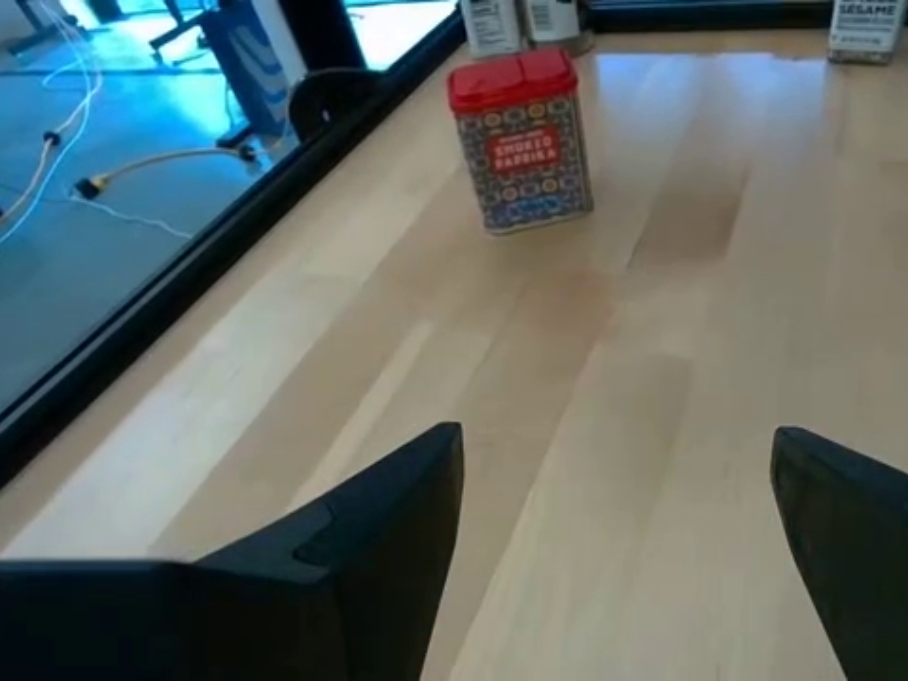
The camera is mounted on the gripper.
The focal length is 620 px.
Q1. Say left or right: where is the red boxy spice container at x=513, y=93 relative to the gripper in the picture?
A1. Left.

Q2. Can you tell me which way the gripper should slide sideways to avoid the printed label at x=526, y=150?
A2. Right.

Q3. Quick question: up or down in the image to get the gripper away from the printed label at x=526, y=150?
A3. Down.

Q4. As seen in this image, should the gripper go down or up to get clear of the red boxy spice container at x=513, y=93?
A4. Down.

